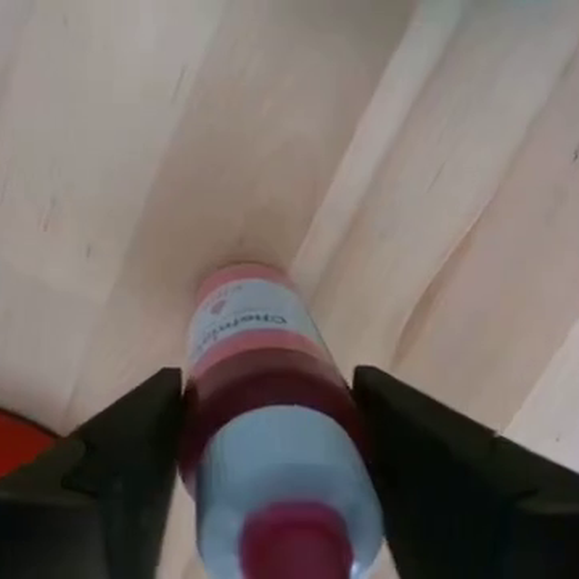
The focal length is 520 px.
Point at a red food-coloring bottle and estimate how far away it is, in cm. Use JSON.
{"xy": [275, 476], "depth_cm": 7.1}
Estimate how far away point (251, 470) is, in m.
0.072
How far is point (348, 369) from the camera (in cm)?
16.9
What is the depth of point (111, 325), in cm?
16.2
